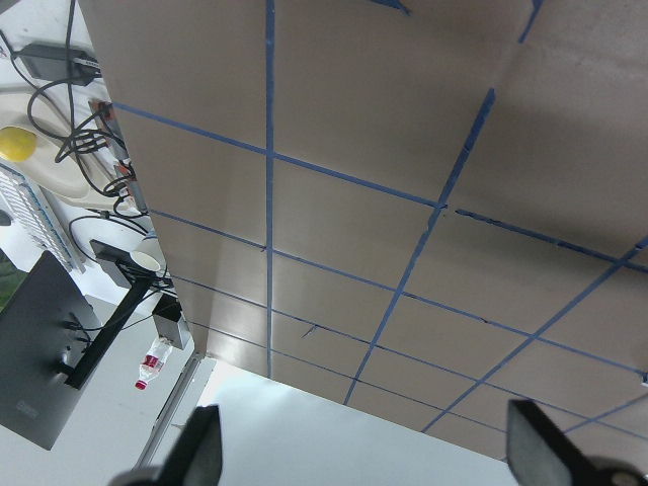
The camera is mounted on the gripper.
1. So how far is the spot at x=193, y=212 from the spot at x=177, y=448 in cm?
73.5cm
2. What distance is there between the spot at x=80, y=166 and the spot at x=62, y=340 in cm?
47.7cm
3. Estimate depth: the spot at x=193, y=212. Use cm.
82.0cm
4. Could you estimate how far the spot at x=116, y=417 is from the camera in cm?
238.0cm
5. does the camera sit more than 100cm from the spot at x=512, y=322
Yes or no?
No
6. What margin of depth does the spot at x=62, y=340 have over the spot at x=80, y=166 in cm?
24.2cm
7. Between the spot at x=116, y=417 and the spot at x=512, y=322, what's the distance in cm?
223.4cm
